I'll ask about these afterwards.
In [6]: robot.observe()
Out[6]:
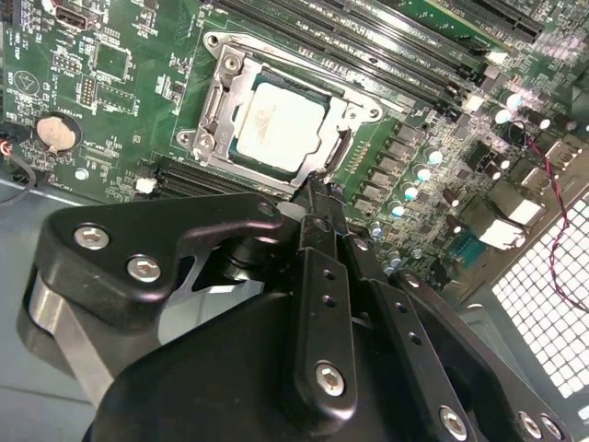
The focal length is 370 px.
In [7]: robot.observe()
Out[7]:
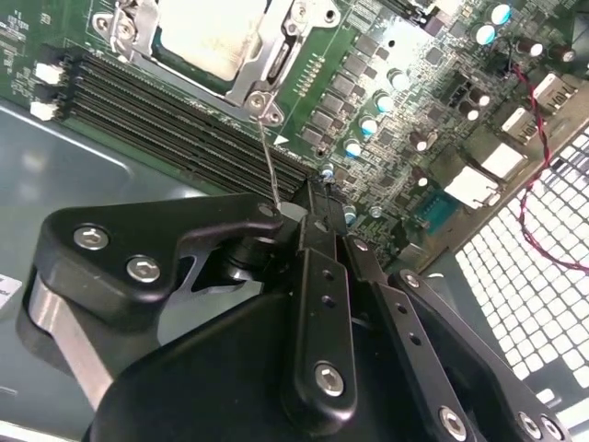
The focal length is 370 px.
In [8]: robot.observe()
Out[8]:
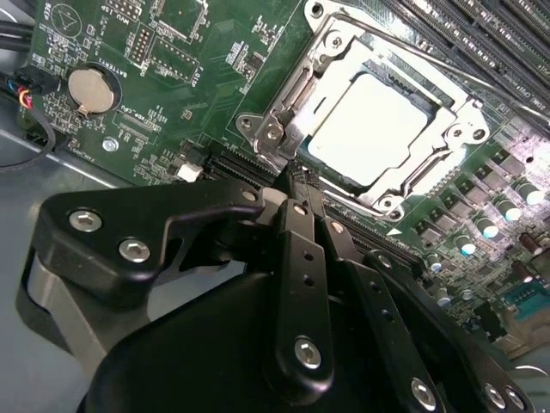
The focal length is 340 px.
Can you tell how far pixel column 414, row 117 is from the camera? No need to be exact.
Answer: 148mm
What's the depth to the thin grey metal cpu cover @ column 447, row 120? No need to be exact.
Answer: 149mm
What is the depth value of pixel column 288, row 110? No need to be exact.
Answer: 151mm
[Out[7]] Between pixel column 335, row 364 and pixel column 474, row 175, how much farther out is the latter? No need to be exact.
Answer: 114mm
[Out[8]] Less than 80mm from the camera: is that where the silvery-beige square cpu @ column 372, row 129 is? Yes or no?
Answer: no
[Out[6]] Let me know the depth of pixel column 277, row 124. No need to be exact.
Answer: 199mm
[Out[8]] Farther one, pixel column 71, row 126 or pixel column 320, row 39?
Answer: pixel column 71, row 126
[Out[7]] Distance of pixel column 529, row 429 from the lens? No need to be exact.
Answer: 74mm
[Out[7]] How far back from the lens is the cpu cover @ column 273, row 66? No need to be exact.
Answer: 177mm
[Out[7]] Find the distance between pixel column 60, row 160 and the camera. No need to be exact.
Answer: 201mm
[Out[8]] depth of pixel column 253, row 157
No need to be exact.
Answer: 170mm
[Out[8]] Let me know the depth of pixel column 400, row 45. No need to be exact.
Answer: 137mm
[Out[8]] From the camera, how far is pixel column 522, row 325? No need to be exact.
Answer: 209mm
